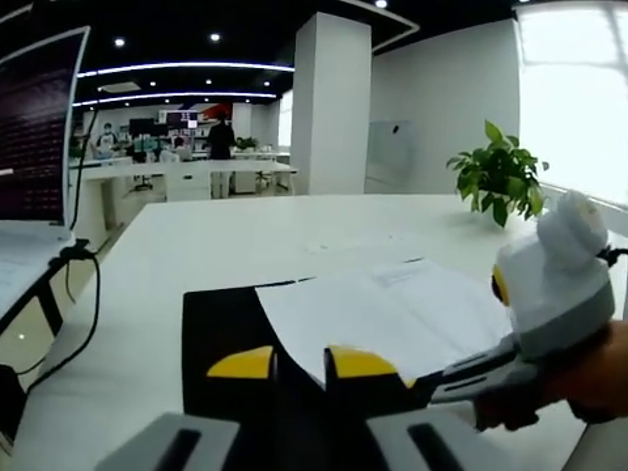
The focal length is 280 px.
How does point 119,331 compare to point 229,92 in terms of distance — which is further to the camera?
point 229,92

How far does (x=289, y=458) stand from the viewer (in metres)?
0.165

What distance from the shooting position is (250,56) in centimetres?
439.5

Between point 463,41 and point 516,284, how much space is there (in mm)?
3456

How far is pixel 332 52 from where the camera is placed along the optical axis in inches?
100.29

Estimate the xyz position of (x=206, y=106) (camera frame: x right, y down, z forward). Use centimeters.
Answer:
(-253.7, -303.6, 564.3)

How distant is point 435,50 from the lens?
2.635 meters

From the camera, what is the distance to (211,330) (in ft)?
1.041

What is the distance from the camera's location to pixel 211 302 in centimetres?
37.4

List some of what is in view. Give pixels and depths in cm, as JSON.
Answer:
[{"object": "potted plant", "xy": [495, 175], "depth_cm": 78.0}, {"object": "black cover", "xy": [217, 327], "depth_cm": 32.3}, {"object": "page", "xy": [391, 313], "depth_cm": 36.2}]

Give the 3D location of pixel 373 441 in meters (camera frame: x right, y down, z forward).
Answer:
(0.015, 0.050, 0.052)

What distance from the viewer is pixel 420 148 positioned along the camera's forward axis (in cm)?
309.6

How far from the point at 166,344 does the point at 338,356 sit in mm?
267

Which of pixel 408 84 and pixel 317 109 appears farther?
pixel 408 84

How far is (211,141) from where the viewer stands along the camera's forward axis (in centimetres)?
412.9

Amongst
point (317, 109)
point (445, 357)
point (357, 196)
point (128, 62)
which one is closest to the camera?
point (445, 357)

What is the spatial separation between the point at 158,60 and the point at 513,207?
5670 millimetres

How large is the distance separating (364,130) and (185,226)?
2775 millimetres
